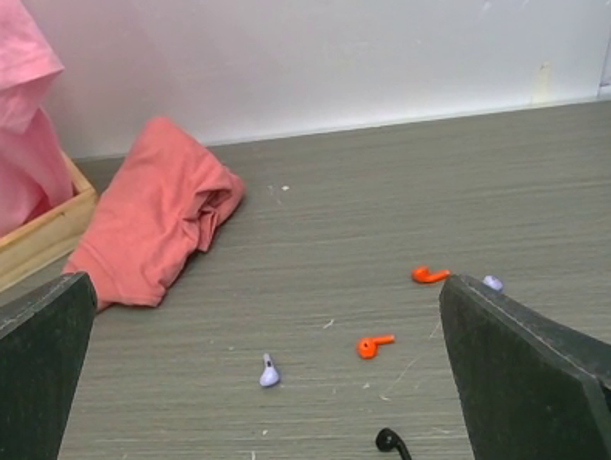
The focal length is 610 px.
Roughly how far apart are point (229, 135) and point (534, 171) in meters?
0.391

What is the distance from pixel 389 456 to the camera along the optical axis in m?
0.436

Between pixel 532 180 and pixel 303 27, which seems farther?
pixel 303 27

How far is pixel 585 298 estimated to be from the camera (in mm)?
506

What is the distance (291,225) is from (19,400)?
1.770 feet

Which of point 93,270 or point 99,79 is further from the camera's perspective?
point 99,79

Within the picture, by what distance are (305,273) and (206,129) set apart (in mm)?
322

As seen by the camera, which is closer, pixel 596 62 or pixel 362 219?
pixel 362 219

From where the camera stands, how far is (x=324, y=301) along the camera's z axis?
556 mm

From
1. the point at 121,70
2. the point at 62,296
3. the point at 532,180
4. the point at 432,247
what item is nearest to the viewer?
the point at 62,296

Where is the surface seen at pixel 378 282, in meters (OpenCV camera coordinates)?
(0.066, 0.048, 0.561)

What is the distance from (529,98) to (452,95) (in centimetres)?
9.1

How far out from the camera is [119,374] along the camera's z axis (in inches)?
21.11

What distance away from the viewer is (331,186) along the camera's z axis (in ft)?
2.230

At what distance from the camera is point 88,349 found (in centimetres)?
56.4

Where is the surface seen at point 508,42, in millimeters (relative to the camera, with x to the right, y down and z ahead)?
(231, -215, 701)

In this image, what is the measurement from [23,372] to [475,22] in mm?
681

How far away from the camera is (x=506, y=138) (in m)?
0.685

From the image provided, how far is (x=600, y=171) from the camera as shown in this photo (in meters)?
0.618

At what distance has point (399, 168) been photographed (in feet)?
2.236

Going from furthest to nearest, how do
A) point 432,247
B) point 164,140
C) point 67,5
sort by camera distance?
point 67,5
point 164,140
point 432,247

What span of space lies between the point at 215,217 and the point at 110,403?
0.218m

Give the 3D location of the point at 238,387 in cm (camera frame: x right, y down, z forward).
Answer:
(-5.5, 13.0, 50.2)
